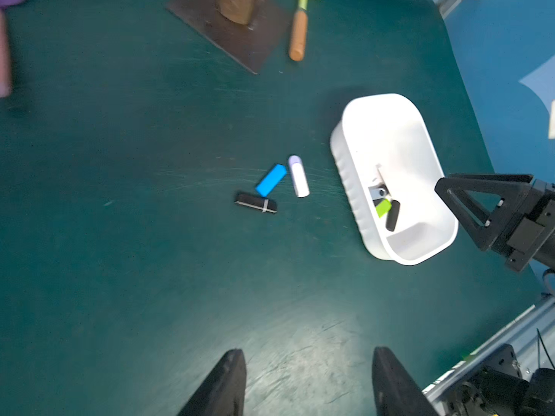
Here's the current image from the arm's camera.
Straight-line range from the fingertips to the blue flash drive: 11.2 in.
